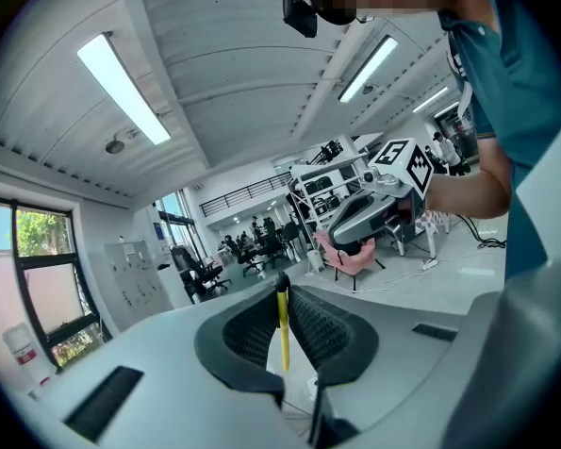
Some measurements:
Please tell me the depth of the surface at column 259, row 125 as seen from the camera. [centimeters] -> 281.9 cm.
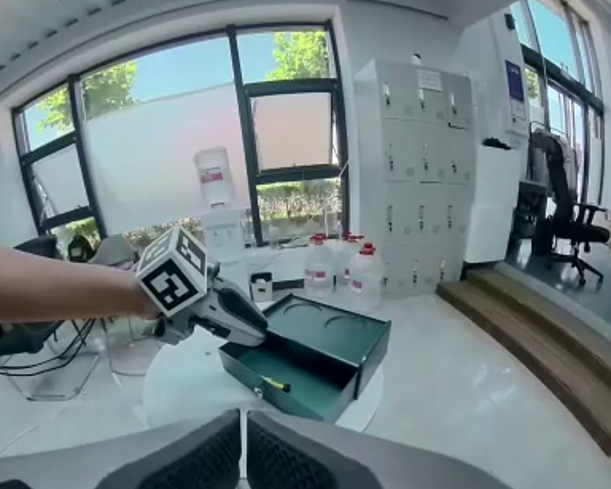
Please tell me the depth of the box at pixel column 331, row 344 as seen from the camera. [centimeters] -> 49.5 cm.
